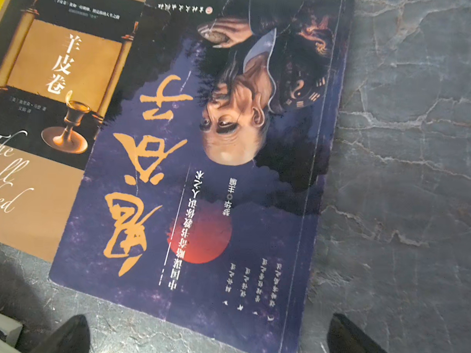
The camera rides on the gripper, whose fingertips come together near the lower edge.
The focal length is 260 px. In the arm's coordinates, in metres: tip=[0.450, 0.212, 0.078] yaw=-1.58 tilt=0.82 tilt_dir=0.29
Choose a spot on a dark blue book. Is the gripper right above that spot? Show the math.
Dark blue book: pixel (206, 189)
Where the gripper would land: (238, 317)
Offset right in the picture ≈ -0.017 m
Offset up in the picture ≈ 0.068 m
Picture right, in the arm's axes = (cos(yaw), sin(yaw)) = (cos(-1.58), sin(-1.58)) = (-0.009, -1.000)
Picture up, in the arm's axes = (-sin(yaw), cos(yaw)) = (1.000, -0.009)
Move = offset right * picture right + offset up * picture up = -0.017 * (-0.009, -1.000) + 0.068 * (1.000, -0.009) = (0.068, 0.016) m
New position = tip + move = (0.450, 0.212) + (0.068, 0.016) = (0.518, 0.228) m
Distance to move = sqrt(0.068^2 + 0.016^2) = 0.070 m
Lined up (within 0.02 m)? 0.070 >= 0.02, so no
